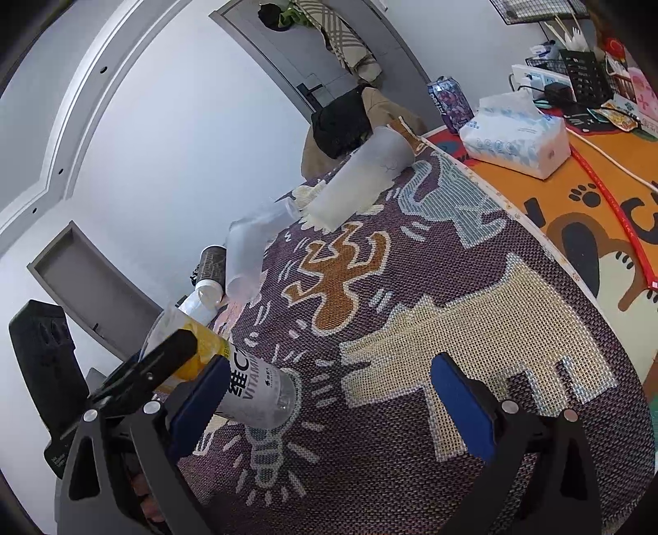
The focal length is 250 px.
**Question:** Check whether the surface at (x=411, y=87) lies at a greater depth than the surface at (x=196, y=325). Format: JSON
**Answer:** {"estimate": true}

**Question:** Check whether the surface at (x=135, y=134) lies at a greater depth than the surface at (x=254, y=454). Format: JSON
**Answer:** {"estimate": true}

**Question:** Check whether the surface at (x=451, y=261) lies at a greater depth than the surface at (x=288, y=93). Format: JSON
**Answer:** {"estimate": false}

